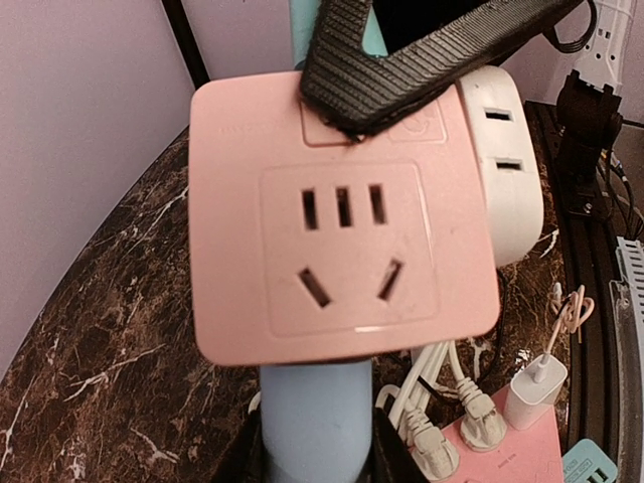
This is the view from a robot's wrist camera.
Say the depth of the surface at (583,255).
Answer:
About 32.0 centimeters.
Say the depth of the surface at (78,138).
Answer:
About 49.8 centimeters.
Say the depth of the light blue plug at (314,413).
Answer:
About 6.9 centimeters.
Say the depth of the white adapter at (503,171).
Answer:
About 6.6 centimeters.
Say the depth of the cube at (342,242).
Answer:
About 6.2 centimeters.
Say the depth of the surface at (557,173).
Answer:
About 39.8 centimeters.
